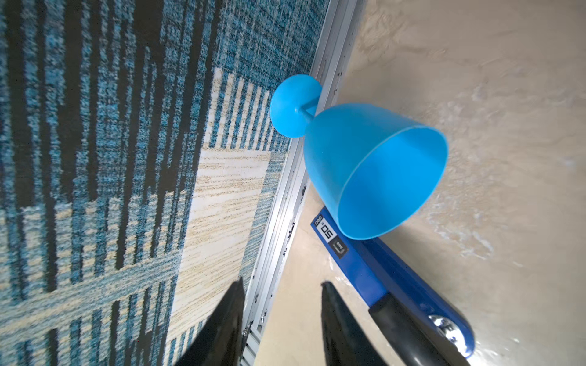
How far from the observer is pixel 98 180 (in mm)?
148

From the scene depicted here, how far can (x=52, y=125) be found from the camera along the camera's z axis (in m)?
0.121

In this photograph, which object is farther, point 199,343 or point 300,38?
point 300,38

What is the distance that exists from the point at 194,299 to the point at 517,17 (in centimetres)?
40.8

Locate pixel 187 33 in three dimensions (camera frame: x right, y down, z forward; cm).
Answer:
(-7.3, -10.3, 15.6)

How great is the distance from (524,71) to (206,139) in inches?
9.79

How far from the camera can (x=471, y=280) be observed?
162mm

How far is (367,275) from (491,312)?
0.311 ft

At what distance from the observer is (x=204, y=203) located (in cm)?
23.0

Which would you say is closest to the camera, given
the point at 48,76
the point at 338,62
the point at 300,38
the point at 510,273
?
the point at 48,76

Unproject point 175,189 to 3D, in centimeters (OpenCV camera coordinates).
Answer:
(-10.3, 1.0, 19.6)

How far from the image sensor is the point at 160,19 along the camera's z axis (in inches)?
5.56

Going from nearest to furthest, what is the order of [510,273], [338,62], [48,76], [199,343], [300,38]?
1. [199,343]
2. [48,76]
3. [510,273]
4. [338,62]
5. [300,38]

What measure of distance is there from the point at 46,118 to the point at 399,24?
263 millimetres

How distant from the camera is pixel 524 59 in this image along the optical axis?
0.138 meters

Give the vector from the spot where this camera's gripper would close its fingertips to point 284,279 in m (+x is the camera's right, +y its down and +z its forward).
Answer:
(0.002, 0.076, 0.177)

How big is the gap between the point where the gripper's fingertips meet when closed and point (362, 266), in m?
0.098

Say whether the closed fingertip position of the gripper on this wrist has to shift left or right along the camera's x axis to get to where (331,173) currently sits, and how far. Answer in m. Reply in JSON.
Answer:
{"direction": "right", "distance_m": 0.030}

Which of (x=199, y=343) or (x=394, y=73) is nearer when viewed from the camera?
(x=199, y=343)

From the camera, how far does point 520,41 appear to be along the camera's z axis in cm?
13.9

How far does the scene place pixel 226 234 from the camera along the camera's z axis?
28.0 cm

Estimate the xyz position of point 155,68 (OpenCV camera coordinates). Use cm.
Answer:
(-9.3, -7.4, 14.9)

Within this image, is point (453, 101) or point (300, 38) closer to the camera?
point (453, 101)

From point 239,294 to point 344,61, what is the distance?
21.9cm

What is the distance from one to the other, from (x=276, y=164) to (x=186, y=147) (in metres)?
0.144

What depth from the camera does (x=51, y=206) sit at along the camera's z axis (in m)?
0.134

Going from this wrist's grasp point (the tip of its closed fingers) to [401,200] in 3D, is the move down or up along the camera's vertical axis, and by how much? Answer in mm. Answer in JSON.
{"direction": "up", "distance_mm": 33}
